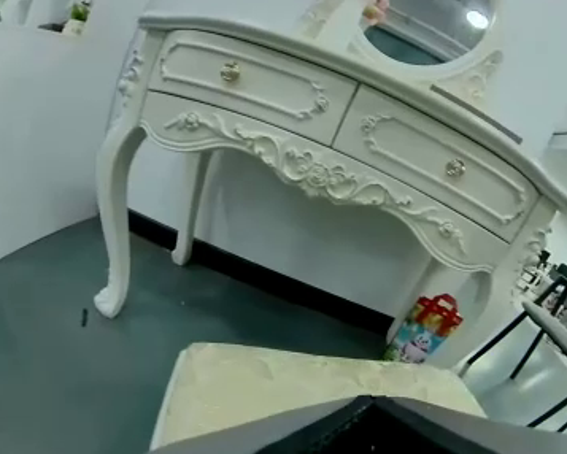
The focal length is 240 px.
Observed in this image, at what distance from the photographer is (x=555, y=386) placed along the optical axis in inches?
24.68

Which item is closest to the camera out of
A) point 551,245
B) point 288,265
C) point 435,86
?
point 435,86

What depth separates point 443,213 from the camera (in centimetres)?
34.4

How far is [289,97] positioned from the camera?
39.7 cm

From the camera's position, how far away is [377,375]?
7.82 inches

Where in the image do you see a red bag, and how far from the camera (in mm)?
(421, 330), 638 mm

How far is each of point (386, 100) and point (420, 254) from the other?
0.619 m

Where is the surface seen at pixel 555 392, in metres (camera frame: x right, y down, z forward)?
(1.576, 0.980, 0.578)

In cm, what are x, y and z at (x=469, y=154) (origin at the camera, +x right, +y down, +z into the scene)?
(28.4, -13.4, 30.7)

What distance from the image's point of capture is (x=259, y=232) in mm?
939

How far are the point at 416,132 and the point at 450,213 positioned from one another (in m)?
0.148

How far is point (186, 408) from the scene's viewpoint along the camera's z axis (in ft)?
0.486

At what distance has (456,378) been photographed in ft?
0.681

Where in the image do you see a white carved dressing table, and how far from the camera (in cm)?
(323, 138), 40.3 cm

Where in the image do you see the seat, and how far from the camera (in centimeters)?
[266, 375], 18.2 centimeters

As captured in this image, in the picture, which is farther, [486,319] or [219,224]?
[219,224]

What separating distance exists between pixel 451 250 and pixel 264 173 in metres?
0.677

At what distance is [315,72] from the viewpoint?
375 mm

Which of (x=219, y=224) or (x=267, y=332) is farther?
(x=219, y=224)

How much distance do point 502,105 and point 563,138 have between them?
354.3cm
